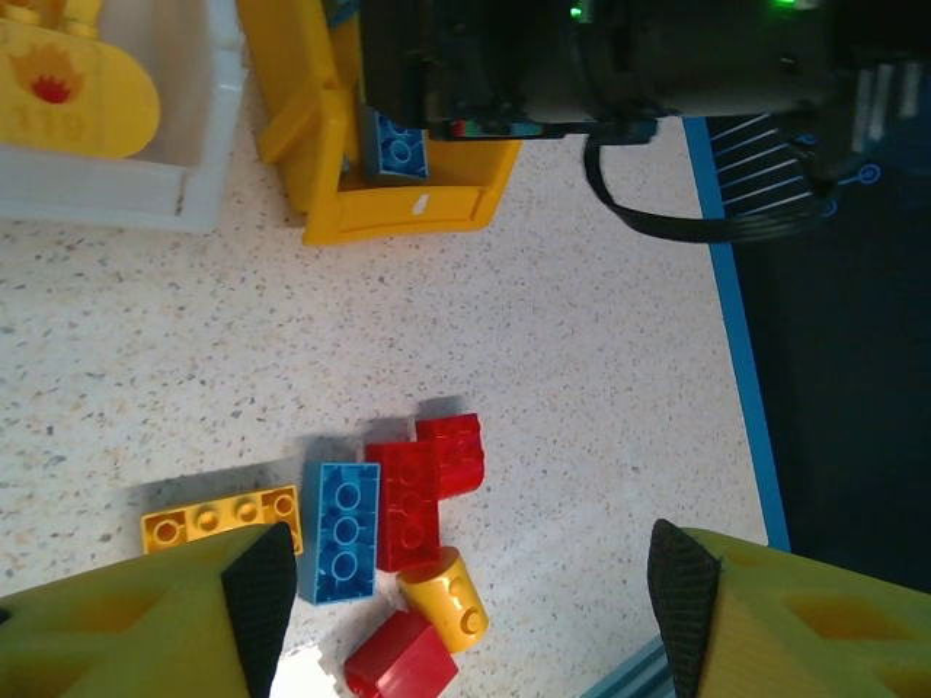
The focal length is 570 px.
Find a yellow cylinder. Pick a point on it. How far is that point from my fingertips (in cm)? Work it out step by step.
Where the fingertips would meet: at (473, 556), depth ≈ 9.3 cm
Yellow cylinder: at (448, 598), depth ≈ 29.0 cm
Ahead = object depth − fingertip depth = 29.0 − 9.3 = 19.7 cm
Right of the fingertips ≈ -1.0 cm
Down from the fingertips ≈ 9.4 cm
Straight-line distance = √(ahead² + right² + down²) = √(19.7² + (-1.0)² + 9.4²) = 21.9 cm
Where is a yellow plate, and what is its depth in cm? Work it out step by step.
Location: (217, 519)
Opposite edges: (141, 519), (300, 519)
Span in pixels = 300 − 141 = 159 px
Real span ≈ 6.4 cm
Depth = focal length × real span ÷ span in pixels = 570 × 6.4 ÷ 159 = 22.9 cm
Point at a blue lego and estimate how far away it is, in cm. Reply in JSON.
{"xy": [346, 531], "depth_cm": 27.3}
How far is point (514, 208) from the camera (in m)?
0.405
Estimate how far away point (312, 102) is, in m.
0.235
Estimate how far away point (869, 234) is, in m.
0.526
